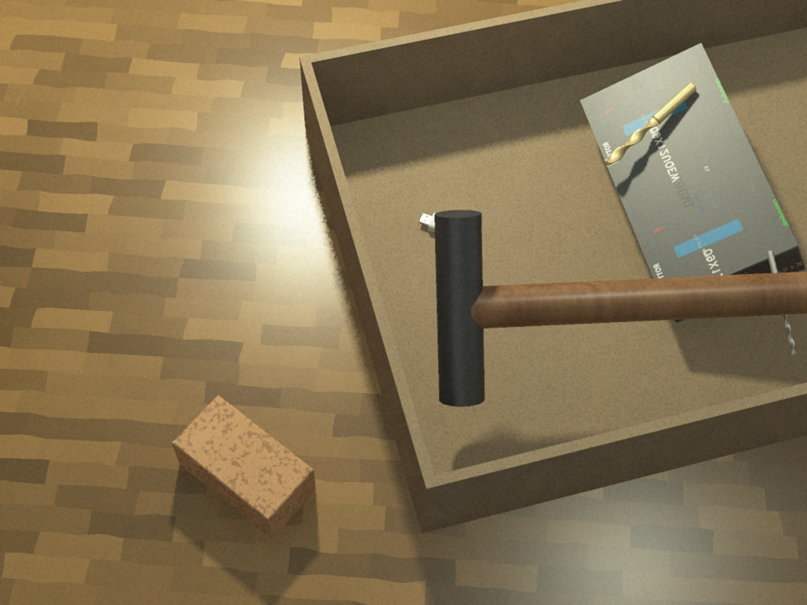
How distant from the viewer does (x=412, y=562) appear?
29.64 inches

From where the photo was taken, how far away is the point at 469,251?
0.73 m

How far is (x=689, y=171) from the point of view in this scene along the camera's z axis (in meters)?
0.82

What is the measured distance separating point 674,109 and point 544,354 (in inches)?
6.97

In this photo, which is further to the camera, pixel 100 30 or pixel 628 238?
pixel 100 30

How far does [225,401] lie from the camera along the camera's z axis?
2.500ft

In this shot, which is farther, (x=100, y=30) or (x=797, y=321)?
(x=100, y=30)

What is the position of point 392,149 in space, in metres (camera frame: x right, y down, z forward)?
(-0.008, -0.104, 0.886)

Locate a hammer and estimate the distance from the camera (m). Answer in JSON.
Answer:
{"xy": [570, 302], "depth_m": 0.740}

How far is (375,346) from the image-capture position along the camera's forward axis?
2.552 ft

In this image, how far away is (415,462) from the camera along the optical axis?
715 millimetres

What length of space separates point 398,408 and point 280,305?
0.440 feet

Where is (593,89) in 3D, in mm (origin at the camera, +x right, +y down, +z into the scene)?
(133, -149, 913)

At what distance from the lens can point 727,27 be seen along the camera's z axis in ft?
3.01

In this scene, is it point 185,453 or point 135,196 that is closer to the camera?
point 185,453

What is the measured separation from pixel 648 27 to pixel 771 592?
1.263ft

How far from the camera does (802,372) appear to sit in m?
0.81

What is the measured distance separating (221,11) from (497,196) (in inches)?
9.87
